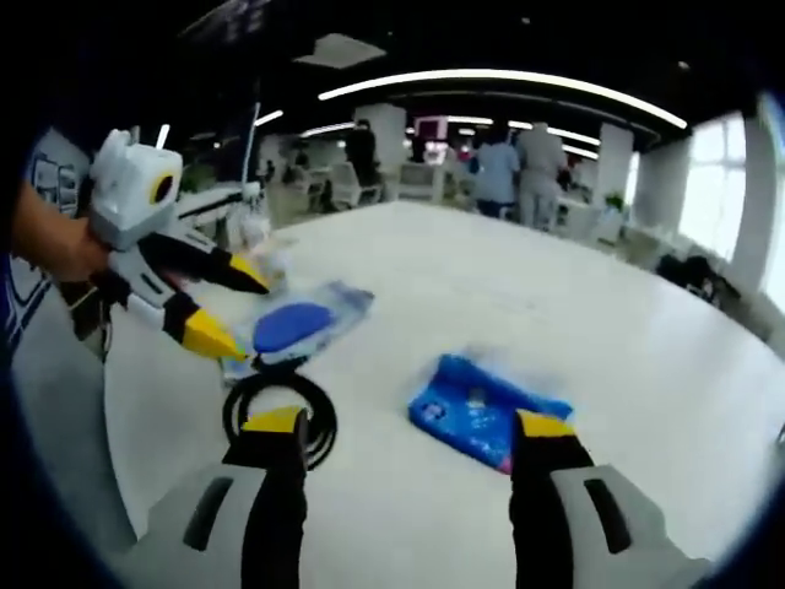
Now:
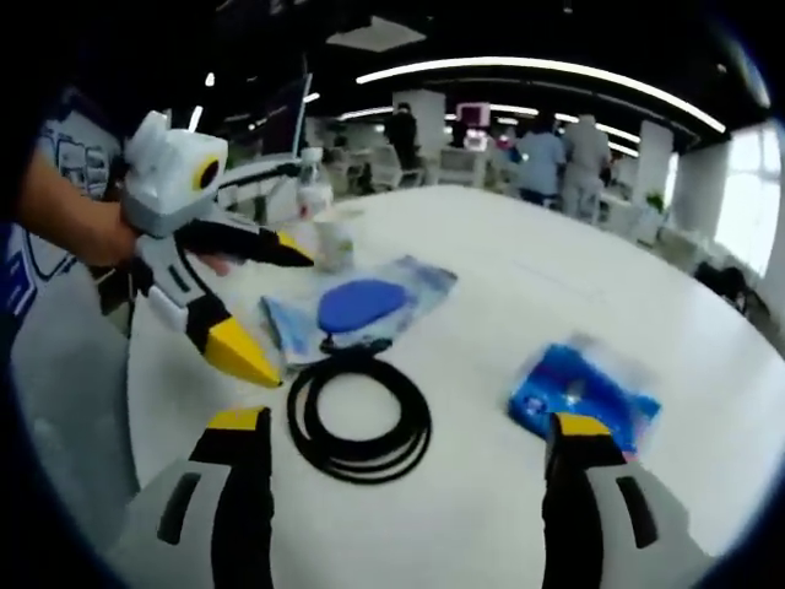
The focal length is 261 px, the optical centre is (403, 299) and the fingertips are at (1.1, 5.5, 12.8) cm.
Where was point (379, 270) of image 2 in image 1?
[311, 293]
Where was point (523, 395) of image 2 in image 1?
[422, 402]
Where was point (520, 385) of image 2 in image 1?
[419, 393]
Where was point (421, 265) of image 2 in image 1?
[347, 288]
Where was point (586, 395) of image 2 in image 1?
[489, 401]
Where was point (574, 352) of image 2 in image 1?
[467, 362]
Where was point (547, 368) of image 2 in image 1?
[446, 377]
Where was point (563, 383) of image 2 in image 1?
[465, 390]
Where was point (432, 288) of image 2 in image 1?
[353, 309]
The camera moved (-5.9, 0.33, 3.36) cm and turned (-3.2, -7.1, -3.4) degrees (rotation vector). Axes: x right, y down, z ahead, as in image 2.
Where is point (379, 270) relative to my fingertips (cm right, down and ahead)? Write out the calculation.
In image 1: (311, 293)
Lens distortion: too large to triangulate
Depth ≈ 35.7 cm
Right of the camera = (x - centre x) × depth / focal length = (379 - 403) × 35.7 / 261 = -3.3 cm
Down from the camera = (y - centre y) × depth / focal length = (270 - 299) × 35.7 / 261 = -4.0 cm
From the fingertips = (right, down, depth) - fingertips = (-3.3, -4.0, 35.7) - (1.1, 5.5, 12.8) = (-4.4, -9.5, 22.9) cm
Between the fingers? no
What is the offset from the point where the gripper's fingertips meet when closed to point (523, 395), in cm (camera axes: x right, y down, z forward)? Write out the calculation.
In image 1: (422, 402)
Lens distortion: too large to triangulate
Depth ≈ 18.4 cm
Right of the camera ≈ 9.6 cm
Down from the camera ≈ 7.8 cm
From the fingertips = (right, down, depth) - fingertips = (9.6, 7.8, 18.4) - (1.1, 5.5, 12.8) = (8.5, 2.3, 5.6) cm
Between the fingers? no
